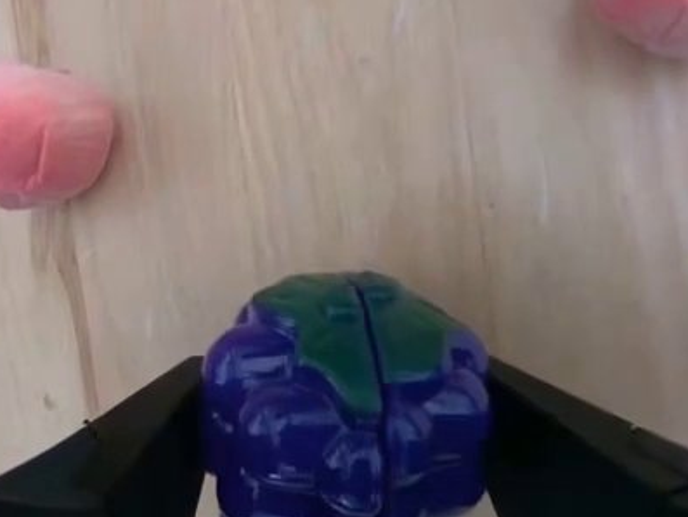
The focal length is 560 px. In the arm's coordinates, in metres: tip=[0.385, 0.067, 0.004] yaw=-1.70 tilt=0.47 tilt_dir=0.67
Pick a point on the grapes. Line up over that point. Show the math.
Grapes: pixel (345, 420)
Going straight down, the gripper lands at: (338, 377)
Error right in the image ≈ 0.008 m
Error up in the image ≈ 0.001 m
Image right, in the arm's axes = (cos(yaw), sin(yaw)) = (cos(-1.70), sin(-1.70)) = (-0.129, -0.992)
Image up, in the arm's axes = (-sin(yaw), cos(yaw)) = (0.992, -0.129)
Move = error right * image right + error up * image up = 0.008 * (-0.129, -0.992) + 0.001 * (0.992, -0.129) = (0.000, -0.008) m
Goal = tip + move = (0.385, 0.067) + (0.000, -0.008) = (0.385, 0.059) m
Distance to move = sqrt(0.000^2 + (-0.008)^2) = 0.008 m
Lined up before moving (within 0.02 m)? 0.008 < 0.02, so yes
